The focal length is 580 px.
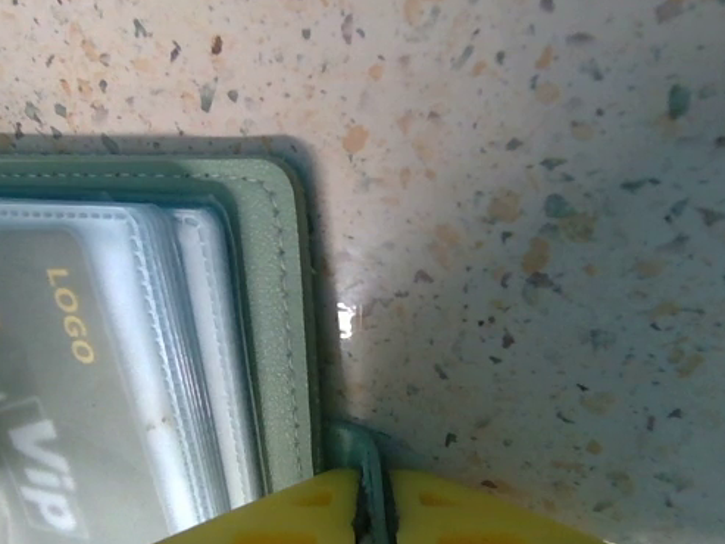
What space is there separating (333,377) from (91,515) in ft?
0.18

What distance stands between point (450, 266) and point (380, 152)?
1.7cm

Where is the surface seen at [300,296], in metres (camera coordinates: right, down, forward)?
(-0.008, 0.003, 0.079)

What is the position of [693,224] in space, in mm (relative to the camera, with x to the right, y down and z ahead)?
(36, -5, 62)

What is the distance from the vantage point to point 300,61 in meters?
0.07

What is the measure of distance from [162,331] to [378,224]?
3.3cm

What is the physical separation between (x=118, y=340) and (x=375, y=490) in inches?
1.68

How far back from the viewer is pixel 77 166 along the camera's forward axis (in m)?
0.09

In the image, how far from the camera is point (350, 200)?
0.07 meters

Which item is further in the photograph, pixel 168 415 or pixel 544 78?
pixel 168 415

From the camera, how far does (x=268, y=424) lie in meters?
0.09

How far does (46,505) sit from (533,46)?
11.1cm

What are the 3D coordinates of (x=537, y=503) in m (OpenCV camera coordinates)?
(0.025, 0.034, 0.082)

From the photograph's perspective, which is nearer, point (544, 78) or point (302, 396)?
point (544, 78)

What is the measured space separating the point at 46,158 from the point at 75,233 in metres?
0.02

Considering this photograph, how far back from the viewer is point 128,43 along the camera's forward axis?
7.9cm

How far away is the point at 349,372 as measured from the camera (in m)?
0.09

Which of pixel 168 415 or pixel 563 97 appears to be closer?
pixel 563 97

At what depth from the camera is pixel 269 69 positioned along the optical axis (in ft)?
0.24

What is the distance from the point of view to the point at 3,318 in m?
0.09

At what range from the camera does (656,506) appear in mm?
75
